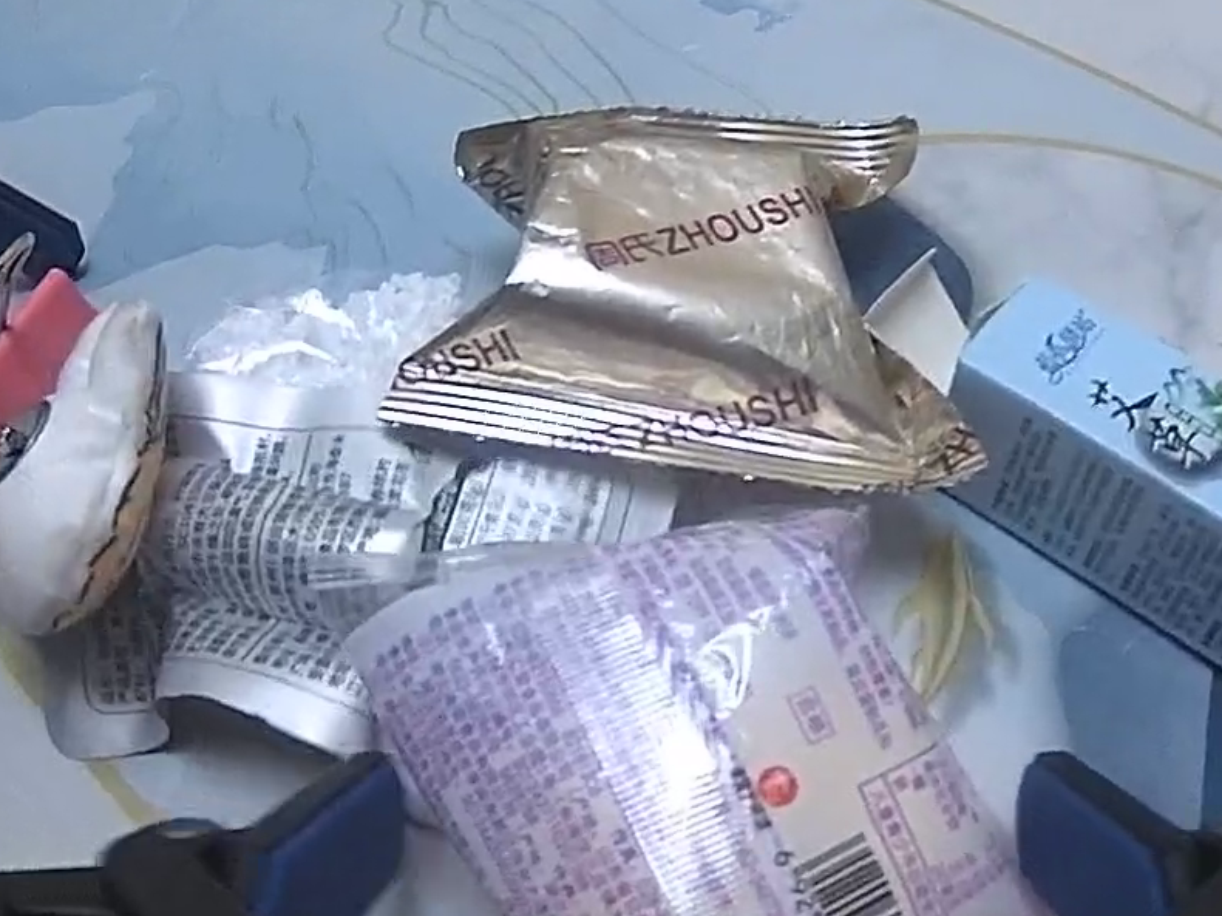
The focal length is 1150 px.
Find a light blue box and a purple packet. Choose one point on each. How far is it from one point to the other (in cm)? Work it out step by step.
Light blue box: pixel (1174, 464), depth ≈ 17.7 cm
Purple packet: pixel (694, 773), depth ≈ 13.4 cm
Difference across the image ≈ 8.6 cm
Depth difference = 17.7 − 13.4 = 4.3 cm
Total distance = √(difference across the image² + depth difference²) = √(8.6² + 4.3²) = 9.6 cm
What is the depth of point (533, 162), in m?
0.209
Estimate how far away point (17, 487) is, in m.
0.151
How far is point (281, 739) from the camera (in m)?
0.181
